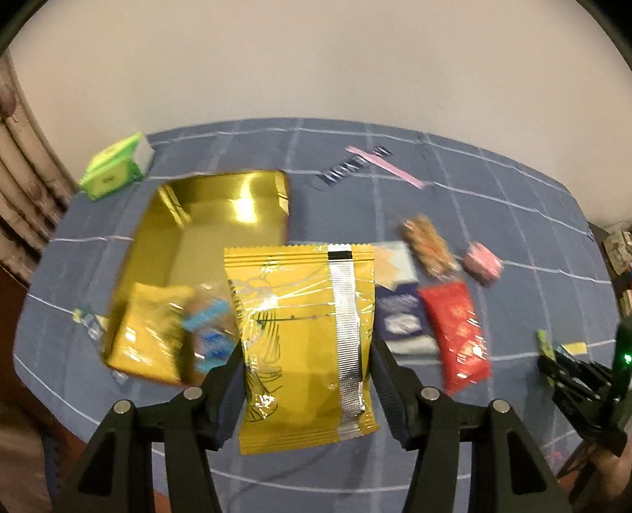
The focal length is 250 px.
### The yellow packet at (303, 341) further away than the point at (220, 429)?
Yes

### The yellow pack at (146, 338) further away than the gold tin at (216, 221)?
No

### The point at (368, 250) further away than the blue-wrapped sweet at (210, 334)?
No

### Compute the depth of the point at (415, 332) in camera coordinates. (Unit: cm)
21.2

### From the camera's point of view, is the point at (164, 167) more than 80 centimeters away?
No

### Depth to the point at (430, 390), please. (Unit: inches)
2.8

